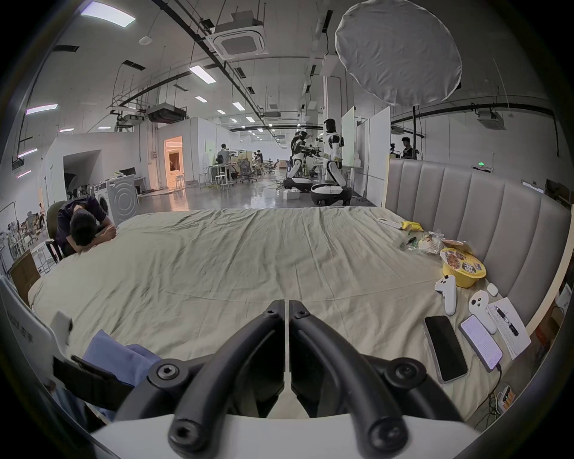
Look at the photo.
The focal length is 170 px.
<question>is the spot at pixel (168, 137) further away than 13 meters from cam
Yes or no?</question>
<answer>No</answer>
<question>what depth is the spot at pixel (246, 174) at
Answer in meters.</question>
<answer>Around 6.141 meters.</answer>
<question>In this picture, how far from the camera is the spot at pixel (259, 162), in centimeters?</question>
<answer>I'd say 644.5 centimeters.</answer>
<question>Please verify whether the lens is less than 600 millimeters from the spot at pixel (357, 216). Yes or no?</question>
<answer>No</answer>
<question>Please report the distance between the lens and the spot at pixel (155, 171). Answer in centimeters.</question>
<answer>It's 558.1 centimeters away.</answer>
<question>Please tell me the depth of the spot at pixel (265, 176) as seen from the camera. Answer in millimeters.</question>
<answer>The camera is 6532 millimeters from the spot at pixel (265, 176).</answer>
